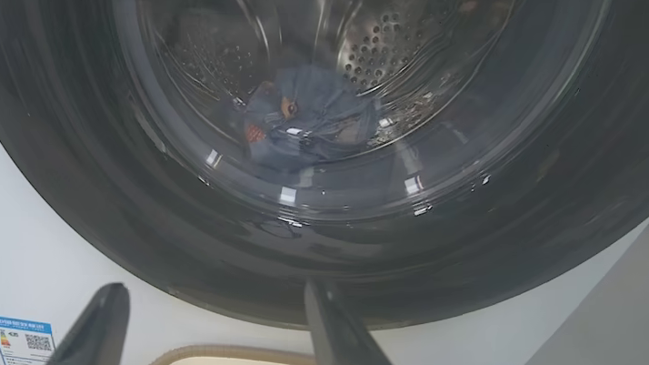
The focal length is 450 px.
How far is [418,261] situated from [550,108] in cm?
13.7

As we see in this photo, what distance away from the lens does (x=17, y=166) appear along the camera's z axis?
270 millimetres

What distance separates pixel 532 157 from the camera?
1.110 ft

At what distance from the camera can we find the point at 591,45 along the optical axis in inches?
11.94

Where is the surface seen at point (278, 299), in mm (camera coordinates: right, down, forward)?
(-37, 95, 358)

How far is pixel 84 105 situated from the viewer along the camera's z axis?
0.888 ft

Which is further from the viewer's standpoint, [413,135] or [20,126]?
[413,135]

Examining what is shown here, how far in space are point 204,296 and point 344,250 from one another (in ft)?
0.389

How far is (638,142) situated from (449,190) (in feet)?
0.381

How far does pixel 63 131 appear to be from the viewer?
0.268 metres

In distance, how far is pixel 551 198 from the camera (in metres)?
0.343

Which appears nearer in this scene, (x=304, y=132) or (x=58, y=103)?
(x=58, y=103)

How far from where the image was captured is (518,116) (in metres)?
0.350

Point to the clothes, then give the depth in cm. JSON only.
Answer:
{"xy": [308, 119], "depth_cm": 40.5}

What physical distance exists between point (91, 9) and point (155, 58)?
0.053 meters

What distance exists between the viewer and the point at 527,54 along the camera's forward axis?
13.40 inches

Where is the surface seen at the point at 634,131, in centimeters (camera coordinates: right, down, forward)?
(18.7, -3.0, 31.4)
